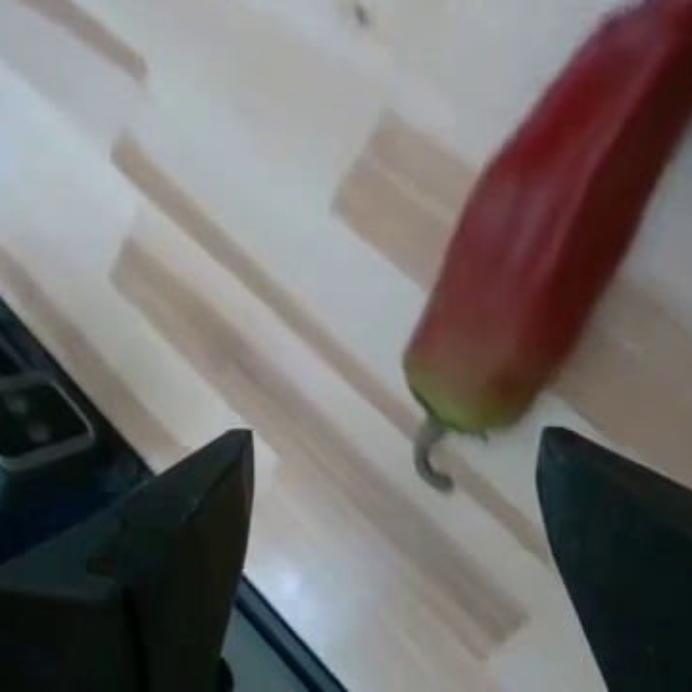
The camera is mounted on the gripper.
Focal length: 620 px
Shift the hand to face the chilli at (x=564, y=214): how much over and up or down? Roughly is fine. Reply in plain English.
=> In its own frame, the gripper should go toward the chilli at (x=564, y=214) by 4cm right and 3cm up.
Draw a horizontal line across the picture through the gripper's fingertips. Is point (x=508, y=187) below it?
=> No.
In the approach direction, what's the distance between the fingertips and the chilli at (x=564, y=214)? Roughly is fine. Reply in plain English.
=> The approach depth from the fingertips to the chilli at (x=564, y=214) is about 6cm.
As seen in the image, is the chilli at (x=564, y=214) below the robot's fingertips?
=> No.
